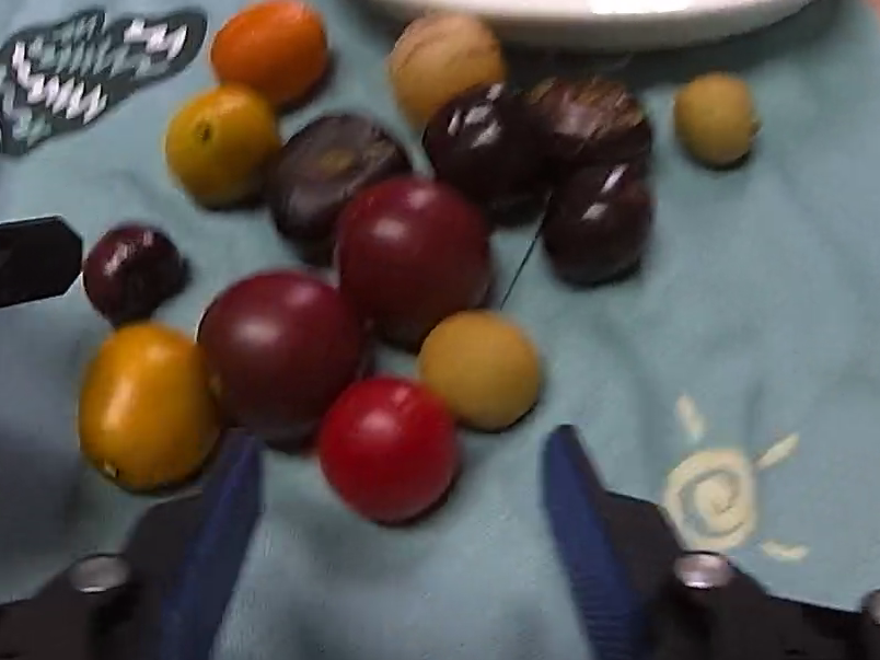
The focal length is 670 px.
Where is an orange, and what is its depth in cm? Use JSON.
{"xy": [269, 49], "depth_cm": 22.9}
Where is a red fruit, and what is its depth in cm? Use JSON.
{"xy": [391, 454], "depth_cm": 13.2}
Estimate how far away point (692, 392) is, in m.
0.150
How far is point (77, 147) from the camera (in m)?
0.262
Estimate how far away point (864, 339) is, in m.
0.145
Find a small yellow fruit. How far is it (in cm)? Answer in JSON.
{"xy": [476, 360], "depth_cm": 14.6}
